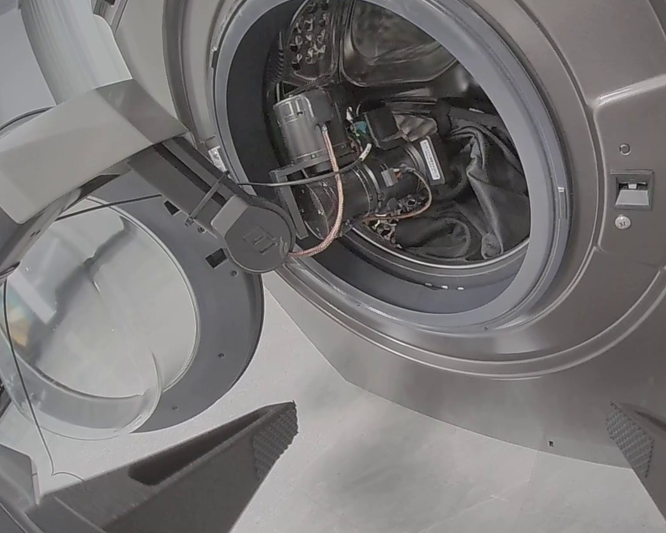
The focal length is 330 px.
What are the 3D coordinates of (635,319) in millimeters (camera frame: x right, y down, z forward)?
(188, 39, 152)

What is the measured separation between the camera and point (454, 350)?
0.327m

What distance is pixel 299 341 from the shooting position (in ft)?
2.995

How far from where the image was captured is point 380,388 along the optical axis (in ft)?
1.971

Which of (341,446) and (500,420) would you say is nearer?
(500,420)

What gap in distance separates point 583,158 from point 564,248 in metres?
0.059

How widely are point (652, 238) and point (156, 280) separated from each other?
0.463 m

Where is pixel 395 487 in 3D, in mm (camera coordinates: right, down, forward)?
(81, 373, 500)

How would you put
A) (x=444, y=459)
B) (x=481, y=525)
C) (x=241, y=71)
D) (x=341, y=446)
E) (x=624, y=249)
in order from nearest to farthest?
(x=624, y=249) → (x=241, y=71) → (x=481, y=525) → (x=444, y=459) → (x=341, y=446)

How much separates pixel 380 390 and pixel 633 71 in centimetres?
61.4

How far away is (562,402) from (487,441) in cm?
25.0

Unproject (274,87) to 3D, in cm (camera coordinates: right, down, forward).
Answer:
(-6.7, -17.7, 31.9)

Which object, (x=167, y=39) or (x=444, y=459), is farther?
(x=444, y=459)

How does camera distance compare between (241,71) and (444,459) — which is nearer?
(241,71)

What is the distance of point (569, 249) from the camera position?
6.22 inches

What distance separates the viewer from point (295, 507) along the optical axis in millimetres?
564

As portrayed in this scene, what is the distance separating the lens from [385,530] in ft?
1.492

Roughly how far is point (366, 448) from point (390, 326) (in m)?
0.334

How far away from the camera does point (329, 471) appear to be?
58.6 centimetres

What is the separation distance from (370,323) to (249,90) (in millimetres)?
287

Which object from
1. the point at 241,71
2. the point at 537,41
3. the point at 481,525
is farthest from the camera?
the point at 481,525

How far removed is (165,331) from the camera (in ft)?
1.375

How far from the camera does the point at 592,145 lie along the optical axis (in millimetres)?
114
